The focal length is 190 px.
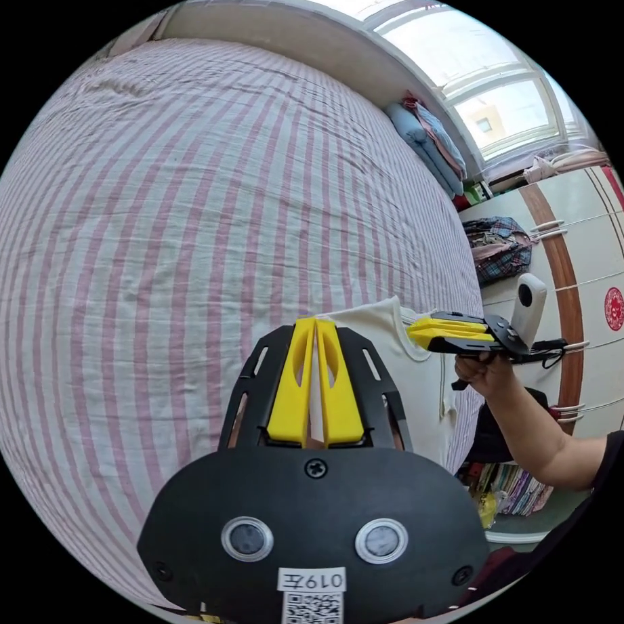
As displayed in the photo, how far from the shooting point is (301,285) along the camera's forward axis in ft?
0.99

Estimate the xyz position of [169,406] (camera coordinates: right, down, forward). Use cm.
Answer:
(-16.8, 10.9, 16.7)

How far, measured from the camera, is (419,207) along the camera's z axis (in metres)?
0.64

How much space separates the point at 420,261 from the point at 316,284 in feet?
1.35

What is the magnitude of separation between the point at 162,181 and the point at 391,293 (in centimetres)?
48.5

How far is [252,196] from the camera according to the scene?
0.27 metres

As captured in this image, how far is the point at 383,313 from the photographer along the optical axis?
1.202 feet

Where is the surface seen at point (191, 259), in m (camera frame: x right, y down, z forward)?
(-0.153, -0.068, 0.210)

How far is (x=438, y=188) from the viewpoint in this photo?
926 mm

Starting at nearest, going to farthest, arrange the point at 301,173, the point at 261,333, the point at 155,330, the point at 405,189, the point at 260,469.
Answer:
the point at 260,469 → the point at 155,330 → the point at 261,333 → the point at 301,173 → the point at 405,189

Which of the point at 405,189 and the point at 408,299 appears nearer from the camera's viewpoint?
the point at 408,299

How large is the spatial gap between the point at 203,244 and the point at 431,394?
643 mm

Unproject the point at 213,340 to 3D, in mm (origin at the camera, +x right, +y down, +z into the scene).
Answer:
(-120, 34, 213)

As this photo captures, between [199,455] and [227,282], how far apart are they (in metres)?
0.23

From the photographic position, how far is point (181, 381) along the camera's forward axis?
18.3 cm

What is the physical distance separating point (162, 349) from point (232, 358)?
0.09m

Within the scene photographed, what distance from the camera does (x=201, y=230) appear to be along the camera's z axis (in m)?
0.22

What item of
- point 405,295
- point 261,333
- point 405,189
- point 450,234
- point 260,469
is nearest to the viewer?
point 260,469

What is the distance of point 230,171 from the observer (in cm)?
24.8

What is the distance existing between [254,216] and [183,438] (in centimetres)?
32.3

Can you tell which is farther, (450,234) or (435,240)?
(450,234)

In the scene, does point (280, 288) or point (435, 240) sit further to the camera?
point (435, 240)

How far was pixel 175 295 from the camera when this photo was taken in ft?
0.64
